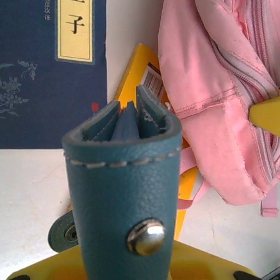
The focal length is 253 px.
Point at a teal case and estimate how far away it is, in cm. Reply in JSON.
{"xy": [124, 192], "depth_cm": 4.3}
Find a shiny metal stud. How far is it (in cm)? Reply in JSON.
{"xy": [145, 236], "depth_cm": 4.5}
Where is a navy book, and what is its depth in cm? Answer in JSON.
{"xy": [18, 70], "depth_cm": 20.6}
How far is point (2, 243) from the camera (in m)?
0.21
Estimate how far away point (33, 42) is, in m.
0.21
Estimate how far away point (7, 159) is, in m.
0.21
